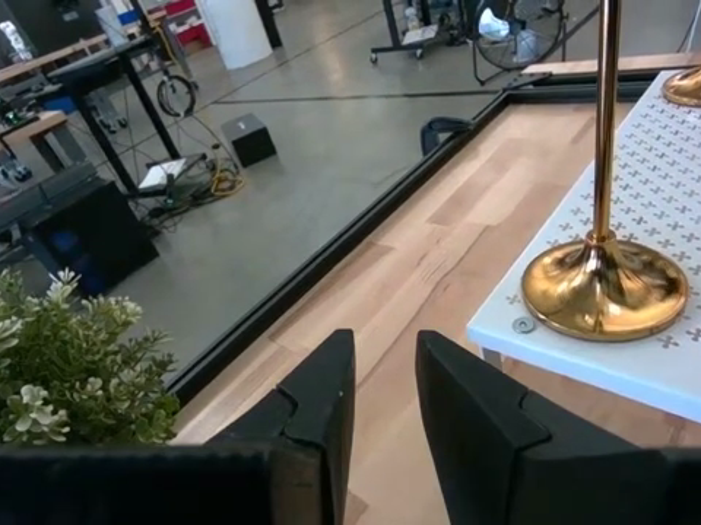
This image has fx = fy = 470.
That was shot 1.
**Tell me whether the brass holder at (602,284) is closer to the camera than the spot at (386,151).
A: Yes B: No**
A

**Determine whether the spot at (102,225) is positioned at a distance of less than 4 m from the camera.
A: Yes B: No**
A

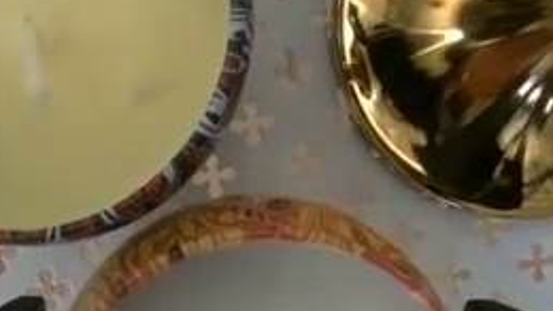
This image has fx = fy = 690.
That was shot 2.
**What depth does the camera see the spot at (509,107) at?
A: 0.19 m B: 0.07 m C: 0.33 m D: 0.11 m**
D

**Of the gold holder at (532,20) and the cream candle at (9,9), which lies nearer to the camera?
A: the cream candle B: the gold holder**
A

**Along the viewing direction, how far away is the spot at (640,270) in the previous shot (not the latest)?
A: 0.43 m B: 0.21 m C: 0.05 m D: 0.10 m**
B

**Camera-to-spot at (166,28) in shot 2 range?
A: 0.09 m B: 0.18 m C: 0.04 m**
A

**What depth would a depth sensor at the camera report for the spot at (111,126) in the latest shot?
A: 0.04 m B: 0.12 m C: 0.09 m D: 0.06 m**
C

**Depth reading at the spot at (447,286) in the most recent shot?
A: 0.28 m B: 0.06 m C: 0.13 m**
C

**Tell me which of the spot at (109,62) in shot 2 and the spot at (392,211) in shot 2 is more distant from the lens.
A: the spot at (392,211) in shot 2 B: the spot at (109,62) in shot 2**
A

